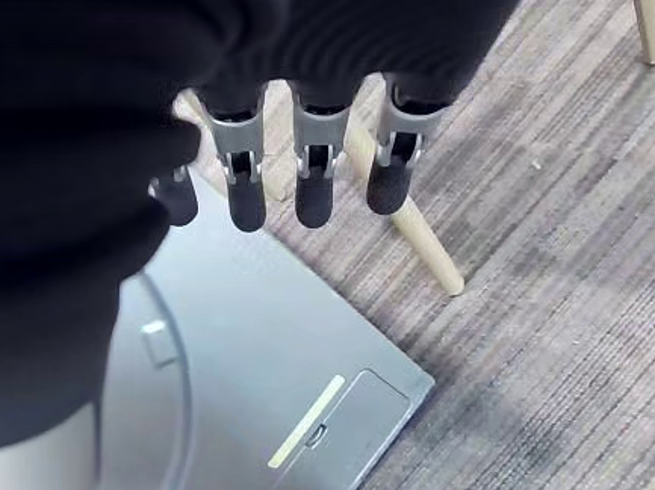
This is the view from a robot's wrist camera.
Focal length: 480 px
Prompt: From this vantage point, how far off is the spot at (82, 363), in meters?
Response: 0.066 m.

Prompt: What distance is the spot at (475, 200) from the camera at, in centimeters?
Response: 63.5 cm.

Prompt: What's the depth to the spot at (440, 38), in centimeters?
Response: 8.1 cm.

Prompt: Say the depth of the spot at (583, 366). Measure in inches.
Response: 17.8 in.

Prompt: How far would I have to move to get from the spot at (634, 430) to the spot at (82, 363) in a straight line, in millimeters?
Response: 453 mm.

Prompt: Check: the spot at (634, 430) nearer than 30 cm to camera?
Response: Nope.

